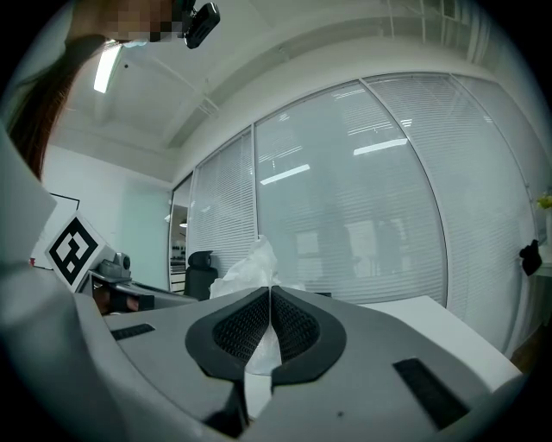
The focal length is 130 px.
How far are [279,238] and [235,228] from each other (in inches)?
15.76

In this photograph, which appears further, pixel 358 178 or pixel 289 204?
pixel 289 204

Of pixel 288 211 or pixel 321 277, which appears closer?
pixel 321 277

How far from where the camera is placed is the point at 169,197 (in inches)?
76.64

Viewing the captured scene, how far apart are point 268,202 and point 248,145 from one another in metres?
0.658

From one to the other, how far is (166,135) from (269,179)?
8.444 ft

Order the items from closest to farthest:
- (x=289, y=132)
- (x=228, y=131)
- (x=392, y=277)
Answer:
(x=392, y=277)
(x=289, y=132)
(x=228, y=131)

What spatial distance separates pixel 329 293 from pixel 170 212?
2.570 meters

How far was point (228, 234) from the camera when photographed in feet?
3.440

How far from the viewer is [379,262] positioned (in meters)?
0.513

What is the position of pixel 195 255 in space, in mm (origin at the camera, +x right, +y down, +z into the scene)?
(-730, 322, 1049)

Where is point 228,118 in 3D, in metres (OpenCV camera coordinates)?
(-0.629, -1.332, 1.398)

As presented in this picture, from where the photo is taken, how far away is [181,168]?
1.871 m

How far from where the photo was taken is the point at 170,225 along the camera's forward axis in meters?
1.870

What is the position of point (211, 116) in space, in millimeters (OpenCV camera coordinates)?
(-1075, -1727, 1709)

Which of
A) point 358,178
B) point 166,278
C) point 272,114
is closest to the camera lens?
point 358,178

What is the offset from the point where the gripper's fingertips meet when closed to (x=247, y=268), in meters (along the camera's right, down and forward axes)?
(-0.021, -0.006, 0.013)

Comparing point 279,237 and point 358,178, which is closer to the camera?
point 358,178

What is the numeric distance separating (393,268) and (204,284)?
1227 millimetres

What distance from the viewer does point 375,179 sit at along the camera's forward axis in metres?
0.574

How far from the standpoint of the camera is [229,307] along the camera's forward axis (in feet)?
0.229

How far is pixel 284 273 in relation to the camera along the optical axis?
75.5 centimetres

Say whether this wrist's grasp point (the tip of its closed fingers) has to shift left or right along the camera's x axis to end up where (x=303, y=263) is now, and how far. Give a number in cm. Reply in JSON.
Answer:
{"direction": "right", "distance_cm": 16.0}

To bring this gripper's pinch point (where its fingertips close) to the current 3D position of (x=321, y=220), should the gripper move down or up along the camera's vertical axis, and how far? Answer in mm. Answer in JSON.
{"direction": "up", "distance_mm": 52}

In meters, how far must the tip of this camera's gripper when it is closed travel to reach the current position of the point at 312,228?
0.644

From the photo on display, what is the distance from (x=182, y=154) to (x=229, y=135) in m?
1.490

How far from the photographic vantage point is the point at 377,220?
0.549m
